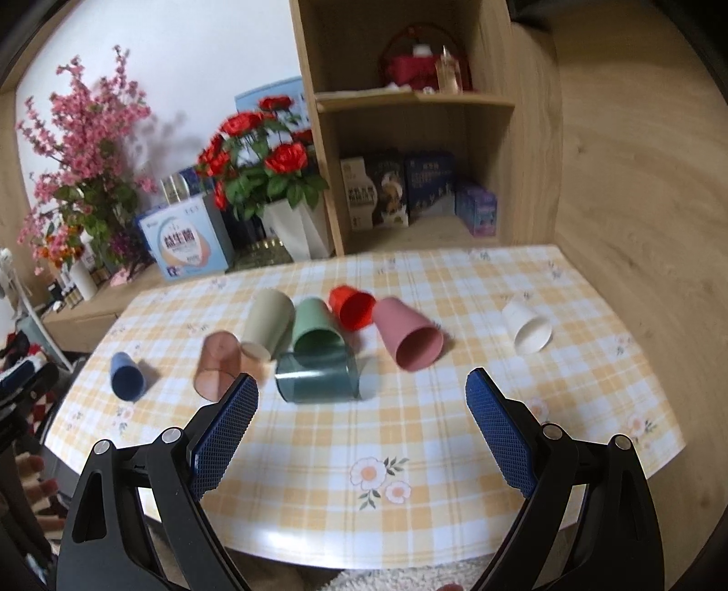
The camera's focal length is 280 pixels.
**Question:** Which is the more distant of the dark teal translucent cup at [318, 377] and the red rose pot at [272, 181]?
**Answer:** the red rose pot

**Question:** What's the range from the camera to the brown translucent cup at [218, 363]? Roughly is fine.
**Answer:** 0.34 m

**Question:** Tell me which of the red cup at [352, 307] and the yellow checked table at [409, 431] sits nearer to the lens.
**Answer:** the yellow checked table

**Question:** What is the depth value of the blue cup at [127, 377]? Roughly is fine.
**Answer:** 0.39 m

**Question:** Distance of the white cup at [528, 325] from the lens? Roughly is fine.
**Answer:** 0.36 m

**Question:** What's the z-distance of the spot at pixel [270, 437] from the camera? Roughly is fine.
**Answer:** 0.31 m

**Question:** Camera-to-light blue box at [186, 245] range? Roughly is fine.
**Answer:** 0.73 m

